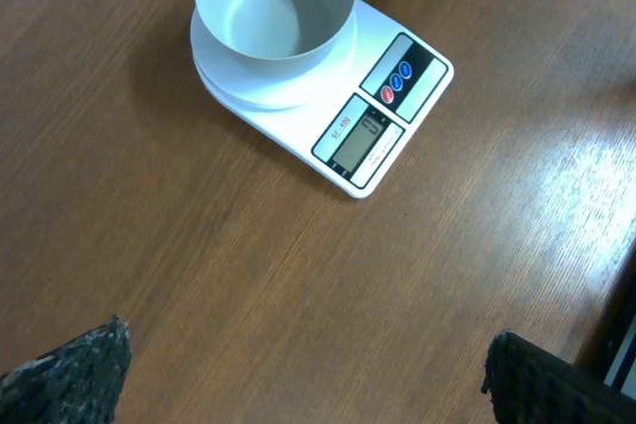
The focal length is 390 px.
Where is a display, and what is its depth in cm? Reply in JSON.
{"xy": [352, 152], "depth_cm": 32.7}
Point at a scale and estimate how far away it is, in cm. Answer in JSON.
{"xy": [341, 111], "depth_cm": 32.9}
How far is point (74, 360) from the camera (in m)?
0.07
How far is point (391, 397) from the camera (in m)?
0.31
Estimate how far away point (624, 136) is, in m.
0.35
